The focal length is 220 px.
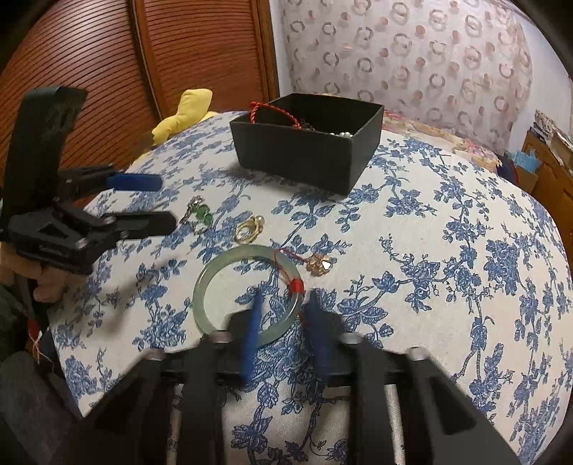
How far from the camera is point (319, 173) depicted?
18.4 cm

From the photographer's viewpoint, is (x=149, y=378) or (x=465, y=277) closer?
(x=149, y=378)

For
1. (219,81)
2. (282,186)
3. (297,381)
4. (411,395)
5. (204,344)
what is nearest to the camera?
(411,395)

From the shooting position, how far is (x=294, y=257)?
6.00 inches

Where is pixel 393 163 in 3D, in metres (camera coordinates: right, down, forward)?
(0.123, -0.088, 0.219)

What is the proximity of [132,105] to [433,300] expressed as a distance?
3.287ft

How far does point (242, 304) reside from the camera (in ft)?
0.437

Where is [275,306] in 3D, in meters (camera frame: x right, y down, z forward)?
(-0.006, 0.040, 0.131)

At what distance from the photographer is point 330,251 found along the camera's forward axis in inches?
6.00

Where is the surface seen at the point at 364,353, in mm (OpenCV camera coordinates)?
(28, 40, 68)

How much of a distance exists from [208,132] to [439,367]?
0.416 meters

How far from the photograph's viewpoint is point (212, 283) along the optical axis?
14.5 centimetres

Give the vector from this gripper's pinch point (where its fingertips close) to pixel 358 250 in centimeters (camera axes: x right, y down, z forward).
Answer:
(5.1, -3.0, 2.1)

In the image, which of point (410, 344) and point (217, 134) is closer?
point (410, 344)

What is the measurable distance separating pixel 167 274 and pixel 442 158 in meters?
0.338

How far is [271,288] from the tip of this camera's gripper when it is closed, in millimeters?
16

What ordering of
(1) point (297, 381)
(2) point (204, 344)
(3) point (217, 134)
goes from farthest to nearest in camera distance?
(3) point (217, 134) → (1) point (297, 381) → (2) point (204, 344)

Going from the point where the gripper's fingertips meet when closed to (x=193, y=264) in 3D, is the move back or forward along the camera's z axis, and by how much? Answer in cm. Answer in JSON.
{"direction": "forward", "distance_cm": 2.9}

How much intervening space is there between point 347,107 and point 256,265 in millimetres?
222

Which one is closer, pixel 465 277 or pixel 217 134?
pixel 465 277

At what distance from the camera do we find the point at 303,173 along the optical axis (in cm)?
19.5

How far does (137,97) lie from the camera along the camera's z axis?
57.7 cm

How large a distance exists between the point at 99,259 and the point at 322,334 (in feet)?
0.763

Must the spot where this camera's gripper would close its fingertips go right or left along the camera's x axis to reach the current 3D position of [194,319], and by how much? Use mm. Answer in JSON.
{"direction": "left", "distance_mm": 60}

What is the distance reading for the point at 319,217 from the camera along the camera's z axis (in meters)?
0.175

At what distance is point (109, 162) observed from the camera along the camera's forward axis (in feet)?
1.966

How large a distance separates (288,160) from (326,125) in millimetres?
118
